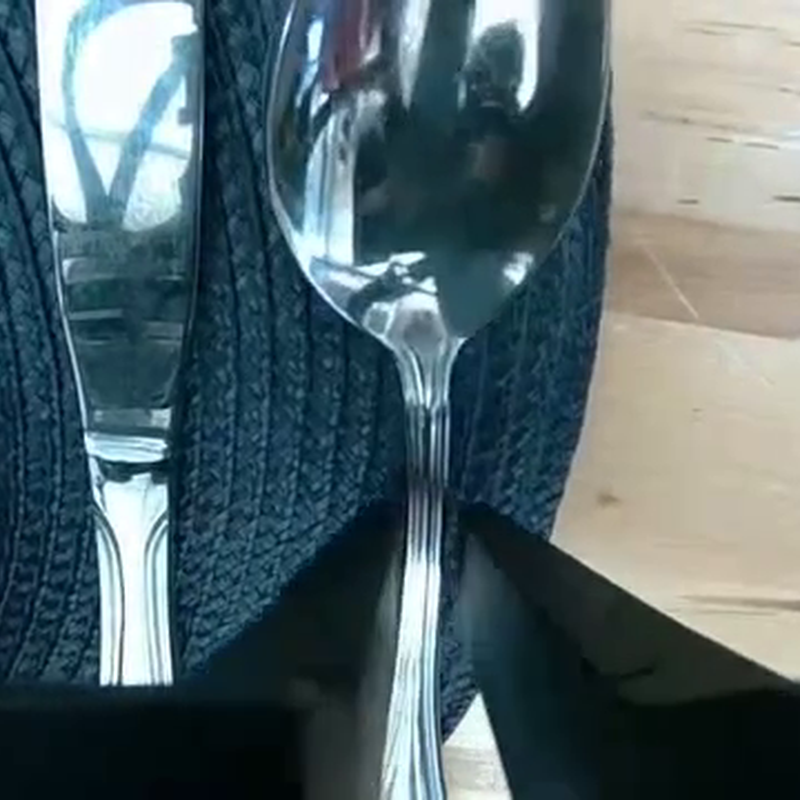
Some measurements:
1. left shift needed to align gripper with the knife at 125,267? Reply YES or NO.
YES
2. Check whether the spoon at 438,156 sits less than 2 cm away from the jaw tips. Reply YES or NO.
NO
